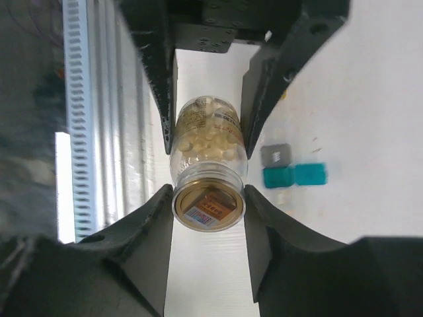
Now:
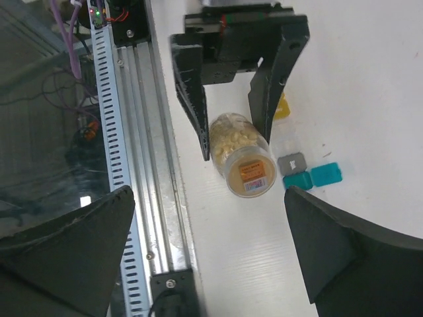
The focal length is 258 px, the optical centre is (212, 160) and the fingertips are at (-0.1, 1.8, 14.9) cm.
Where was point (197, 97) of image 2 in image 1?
[160, 74]
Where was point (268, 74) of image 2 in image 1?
[270, 62]
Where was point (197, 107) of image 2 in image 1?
[160, 88]
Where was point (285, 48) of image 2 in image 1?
[304, 30]
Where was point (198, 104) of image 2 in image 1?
[161, 83]
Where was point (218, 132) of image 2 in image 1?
[186, 125]
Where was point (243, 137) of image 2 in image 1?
[215, 145]
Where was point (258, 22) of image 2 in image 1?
out of view
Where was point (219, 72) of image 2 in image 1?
[207, 39]
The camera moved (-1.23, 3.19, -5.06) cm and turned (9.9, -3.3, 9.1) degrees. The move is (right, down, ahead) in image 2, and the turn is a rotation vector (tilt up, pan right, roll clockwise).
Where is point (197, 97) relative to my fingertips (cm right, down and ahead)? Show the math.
Same point in image 1: (160, 74)
Lens distortion: small
Without the rotation = (160, 74) rotated by (-9.9, 3.3, -9.1) degrees = (168, 129)
Parallax in y = 129 - 97 = 32 px
Pixels from centre = 129 - 160 = -31 px
Depth = (focal length * move down - pixels from centre * move ahead) / parallax = (258 * 3.19 - (-31) * (-5.06)) / 32 = (823.02 - 156.86) / 32 = 666.16 / 32 = 20.8 cm
Right of the camera = (x - centre x) * depth / focal length = (197 - 212) * 20.8 / 258 = -1.2 cm
Down from the camera = (y - centre y) * depth / focal length = (97 - 160) * 20.8 / 258 = -5.1 cm
From the fingertips = (right, down, depth) - fingertips = (-1.2, -5.1, 20.8) - (-0.1, 1.8, 14.9) = (-1.1, -6.9, 5.9) cm
If I closed now, would that point be between the fingertips? no
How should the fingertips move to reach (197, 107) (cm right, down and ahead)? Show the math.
Same point in image 1: (160, 88)
Lens distortion: small
Without the rotation = (160, 88) rotated by (-9.9, 3.3, -9.1) degrees = (170, 142)
Parallax in y = 142 - 107 = 35 px
Pixels from centre = 142 - 160 = -18 px
Depth = (focal length * move down - pixels from centre * move ahead) / parallax = (258 * 3.19 - (-18) * (-5.06)) / 35 = (823.02 - 91.08) / 35 = 731.94 / 35 = 20.9 cm
Right of the camera = (x - centre x) * depth / focal length = (197 - 212) * 20.9 / 258 = -1.2 cm
Down from the camera = (y - centre y) * depth / focal length = (107 - 160) * 20.9 / 258 = -4.3 cm
From the fingertips = (right, down, depth) - fingertips = (-1.2, -4.3, 20.9) - (-0.1, 1.8, 14.9) = (-1.1, -6.1, 6.0) cm
If I closed now, would that point be between the fingertips? no
